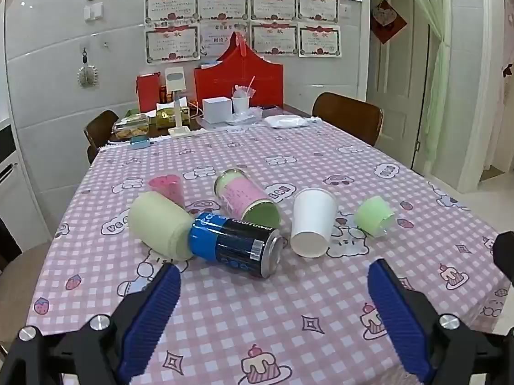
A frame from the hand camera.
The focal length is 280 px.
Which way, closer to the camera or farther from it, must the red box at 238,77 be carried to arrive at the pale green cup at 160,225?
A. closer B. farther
A

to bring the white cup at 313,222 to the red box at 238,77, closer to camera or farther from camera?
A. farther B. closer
A

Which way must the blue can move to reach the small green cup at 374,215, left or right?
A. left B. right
B

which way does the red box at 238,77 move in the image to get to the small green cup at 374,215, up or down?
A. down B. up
A

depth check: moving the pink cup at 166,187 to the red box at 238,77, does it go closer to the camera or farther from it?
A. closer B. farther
B

